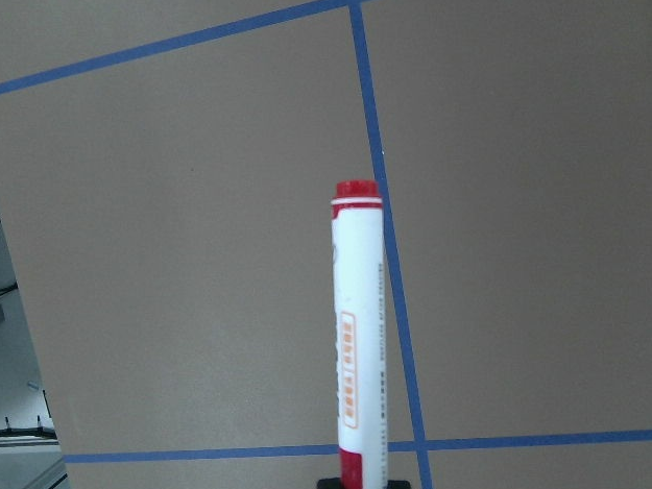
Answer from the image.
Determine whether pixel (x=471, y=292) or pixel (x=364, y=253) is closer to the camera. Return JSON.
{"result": "pixel (x=364, y=253)"}
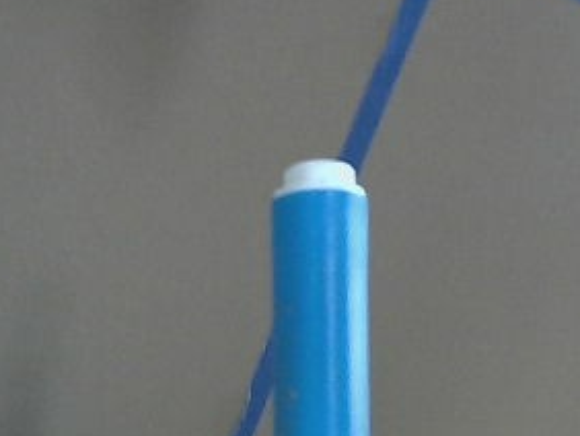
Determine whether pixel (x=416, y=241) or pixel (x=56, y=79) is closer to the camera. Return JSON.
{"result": "pixel (x=56, y=79)"}
